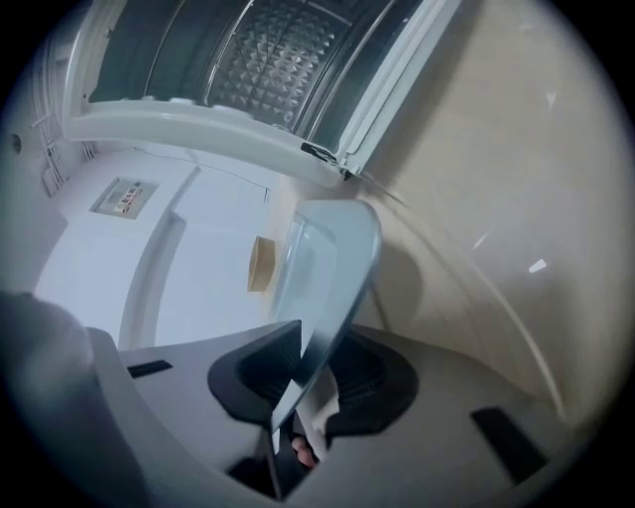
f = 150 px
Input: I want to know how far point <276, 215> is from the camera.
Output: About 42.6cm from the camera.
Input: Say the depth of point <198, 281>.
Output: It's roughly 88.4cm from the lens.
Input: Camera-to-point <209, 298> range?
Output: Somewhere near 87.0cm.
